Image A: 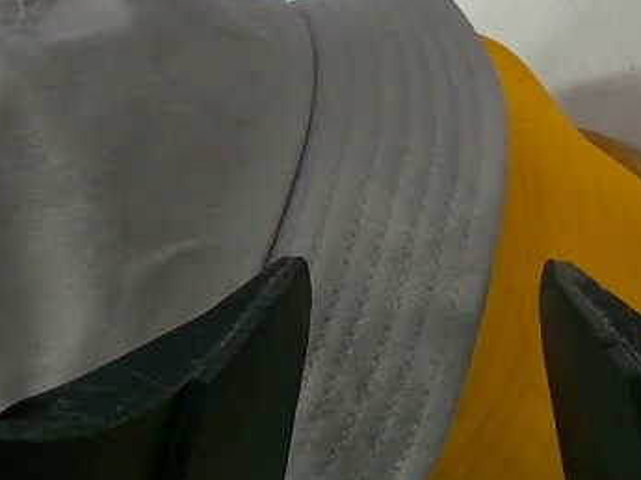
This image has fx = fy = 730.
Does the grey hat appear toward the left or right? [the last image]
left

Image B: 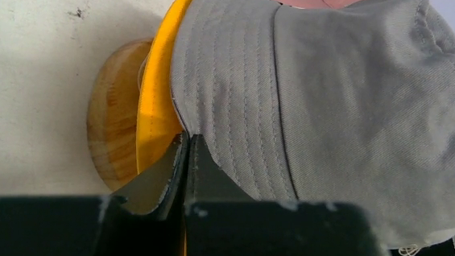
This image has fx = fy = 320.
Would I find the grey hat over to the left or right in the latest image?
right

